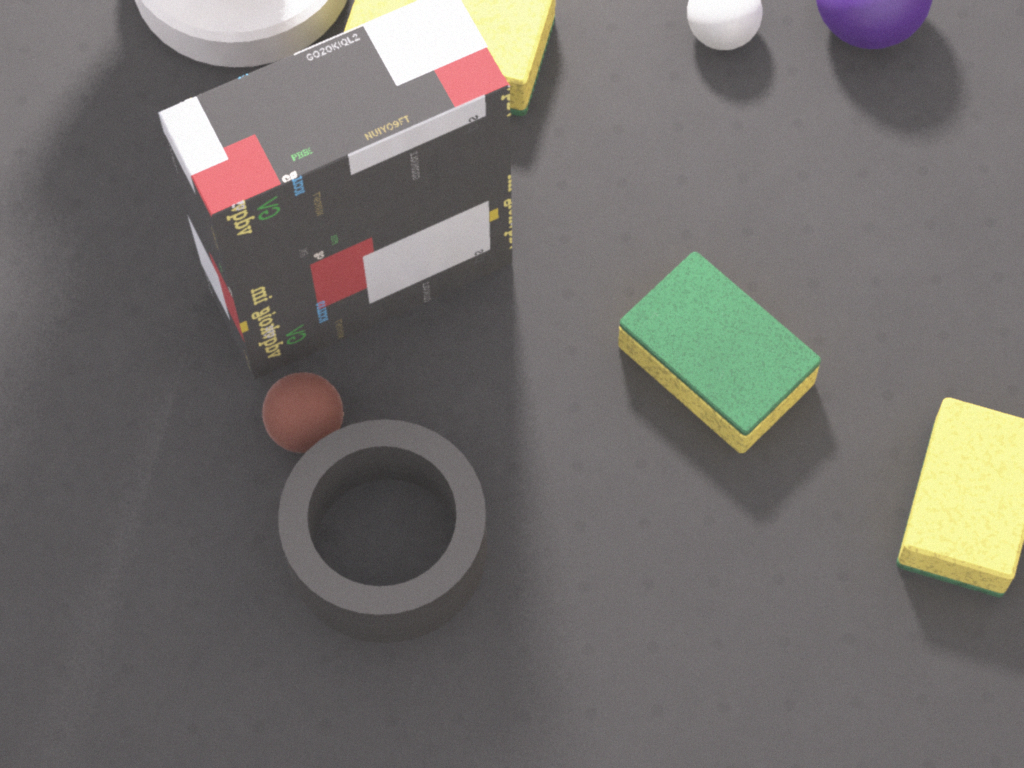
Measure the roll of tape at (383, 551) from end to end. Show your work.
Actual span ≈ 11.5 cm
Opposite edges: (375, 420), (390, 642)
Span in pixels = √((390 − 375)² + (642 − 420)²) = 223 px
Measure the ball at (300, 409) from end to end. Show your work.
Actual span ≈ 4.1 cm
Opposite edges: (268, 432), (333, 387)
Span in pixels = √((333 − 268)² + (432 − 387)²) = 79 px
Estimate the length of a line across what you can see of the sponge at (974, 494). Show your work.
Actual span ≈ 9.3 cm
Opposite edges: (951, 583), (997, 412)
Span in pixels = √((997 − 951)² + (583 − 412)²) = 177 px
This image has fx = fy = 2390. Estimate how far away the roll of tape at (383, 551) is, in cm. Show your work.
Depth = focal length × actual span ÷ span in pixels = 2390 × 11.5 ÷ 223 = 123.3 cm
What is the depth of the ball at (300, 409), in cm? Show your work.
Depth = focal length × actual span ÷ span in pixels = 2390 × 4.1 ÷ 79 = 124.0 cm
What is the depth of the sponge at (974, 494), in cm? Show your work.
Depth = focal length × actual span ÷ span in pixels = 2390 × 9.3 ÷ 177 = 125.6 cm
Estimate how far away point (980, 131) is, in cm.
135.7
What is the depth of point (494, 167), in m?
1.215
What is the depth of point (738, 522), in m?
1.264
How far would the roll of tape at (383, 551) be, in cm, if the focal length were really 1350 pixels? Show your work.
Depth = focal length × actual span ÷ span in pixels = 1350 × 11.5 ÷ 223 = 69.6 cm
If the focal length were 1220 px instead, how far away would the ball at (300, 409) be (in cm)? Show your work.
Depth = focal length × actual span ÷ span in pixels = 1220 × 4.1 ÷ 79 = 63.3 cm
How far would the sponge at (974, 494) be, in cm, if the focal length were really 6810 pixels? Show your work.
Depth = focal length × actual span ÷ span in pixels = 6810 × 9.3 ÷ 177 = 357.8 cm
